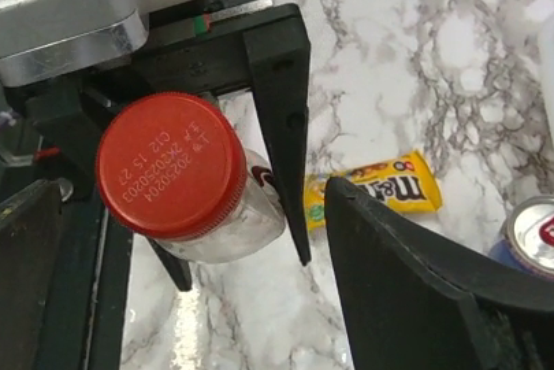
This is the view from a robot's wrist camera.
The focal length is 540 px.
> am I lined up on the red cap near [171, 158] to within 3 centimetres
Yes
